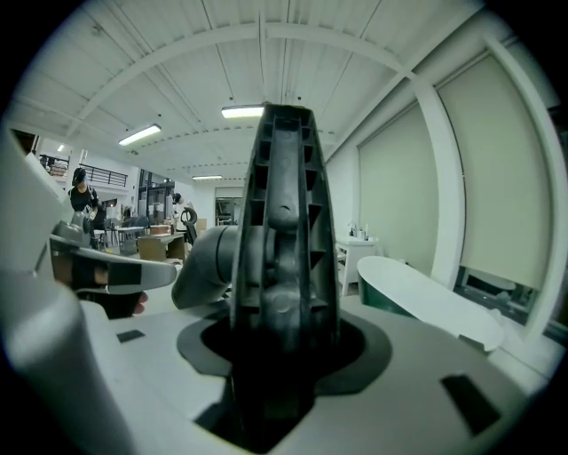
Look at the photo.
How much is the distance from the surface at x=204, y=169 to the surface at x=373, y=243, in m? 5.09 m
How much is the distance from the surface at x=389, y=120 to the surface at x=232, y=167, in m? 4.30 m
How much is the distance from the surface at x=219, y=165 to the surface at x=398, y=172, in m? 4.75 m
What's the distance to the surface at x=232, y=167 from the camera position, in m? 4.10 m
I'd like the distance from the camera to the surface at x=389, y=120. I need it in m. 1.36 m
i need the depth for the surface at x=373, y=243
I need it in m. 1.63 m
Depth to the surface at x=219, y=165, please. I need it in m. 4.03 m
